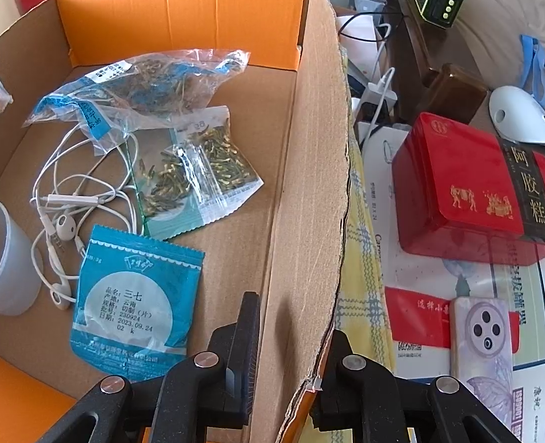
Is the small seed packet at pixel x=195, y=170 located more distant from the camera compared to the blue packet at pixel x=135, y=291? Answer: yes
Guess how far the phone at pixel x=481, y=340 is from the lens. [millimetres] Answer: It's 219 mm away.
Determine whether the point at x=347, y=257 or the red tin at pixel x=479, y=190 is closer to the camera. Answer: Should be the point at x=347, y=257.
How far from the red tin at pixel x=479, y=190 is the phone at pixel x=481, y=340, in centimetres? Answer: Roughly 13.8 cm in a straight line.
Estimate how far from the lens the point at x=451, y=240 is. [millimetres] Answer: 232 mm.
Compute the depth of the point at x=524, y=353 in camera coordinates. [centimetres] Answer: Maybe 22.5 cm.
